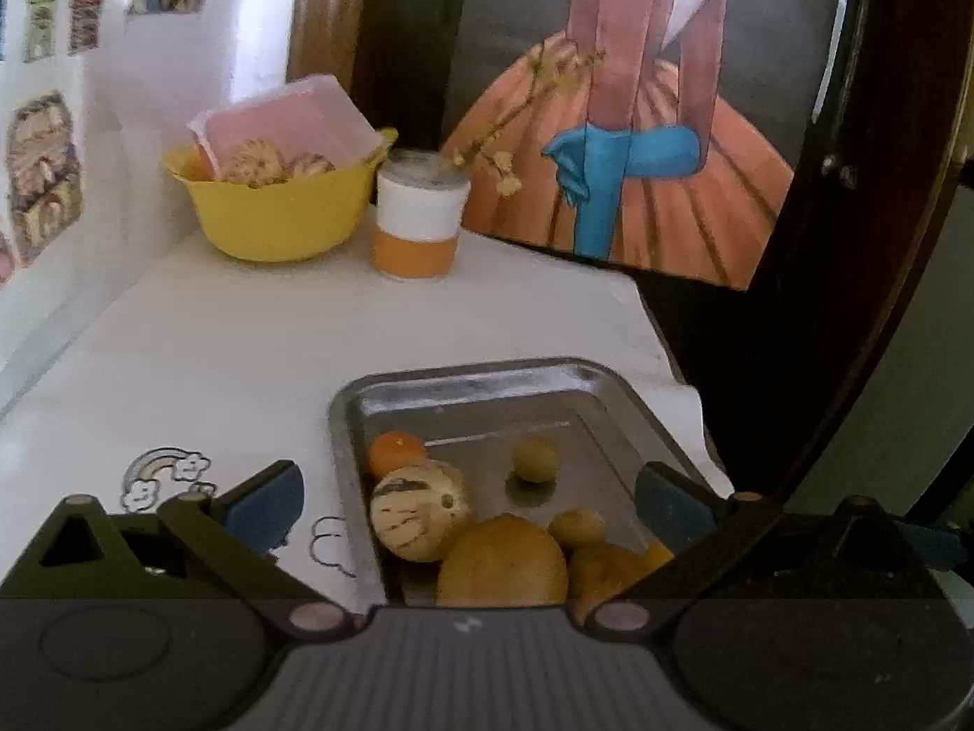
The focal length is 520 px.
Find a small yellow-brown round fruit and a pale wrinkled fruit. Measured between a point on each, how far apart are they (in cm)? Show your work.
Small yellow-brown round fruit: at (536, 455), depth: about 28.2 cm
Pale wrinkled fruit: at (423, 503), depth: about 22.1 cm
Gap across the image: about 5.8 cm
Depth gap = 28.2 - 22.1 = 6.1 cm
Total distance = sqrt(gap across the image^2 + depth gap^2) = sqrt(5.8^2 + 6.1^2) = 8.4 cm
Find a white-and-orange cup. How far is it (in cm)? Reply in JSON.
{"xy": [423, 193], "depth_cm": 42.3}
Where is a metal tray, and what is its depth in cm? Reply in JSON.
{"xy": [470, 414], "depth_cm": 33.2}
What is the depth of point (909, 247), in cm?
57.6
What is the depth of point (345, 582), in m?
0.219
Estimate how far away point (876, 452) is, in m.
0.607
